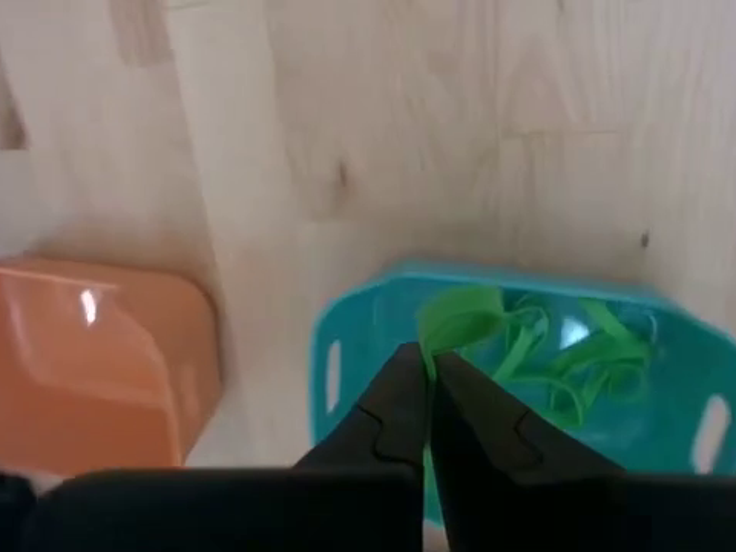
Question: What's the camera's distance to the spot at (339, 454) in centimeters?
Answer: roughly 6.0 cm

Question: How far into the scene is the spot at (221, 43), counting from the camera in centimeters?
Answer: roughly 21.7 cm

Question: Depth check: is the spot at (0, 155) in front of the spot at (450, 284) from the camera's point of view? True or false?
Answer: false

